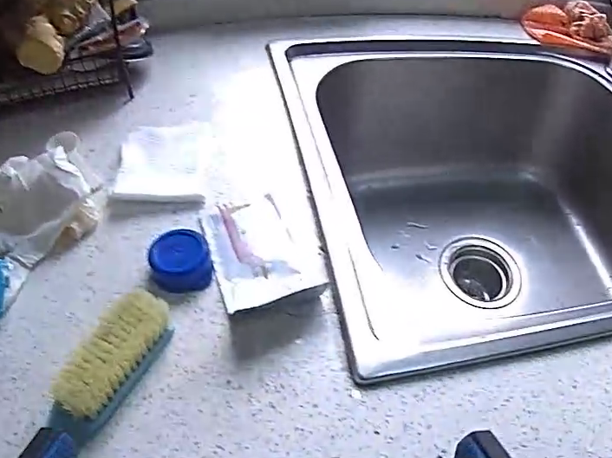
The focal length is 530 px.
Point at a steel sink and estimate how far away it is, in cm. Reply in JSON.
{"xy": [504, 191], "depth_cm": 64.0}
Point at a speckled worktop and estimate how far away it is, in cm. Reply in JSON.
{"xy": [253, 434], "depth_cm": 28.5}
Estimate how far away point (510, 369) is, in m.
0.299
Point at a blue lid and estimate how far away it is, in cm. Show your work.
Position in the image: (179, 261)
Edges: (149, 267), (210, 256)
Size in the image = √((210 − 149)² + (267 − 256)²) = 62 px
Real size ≈ 3.9 cm
Distance = focal length × real size / size in the image = 530 × 3.9 / 62 = 33.3 cm
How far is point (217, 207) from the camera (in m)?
0.381
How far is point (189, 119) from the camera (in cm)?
45.0
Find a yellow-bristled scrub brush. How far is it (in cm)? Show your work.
Position in the image: (110, 364)
Edges: (81, 342), (136, 384)
Size in the image = √((136 − 81)² + (384 − 342)²) = 69 px
Real size ≈ 4.0 cm
Distance = focal length × real size / size in the image = 530 × 4.0 / 69 = 30.7 cm
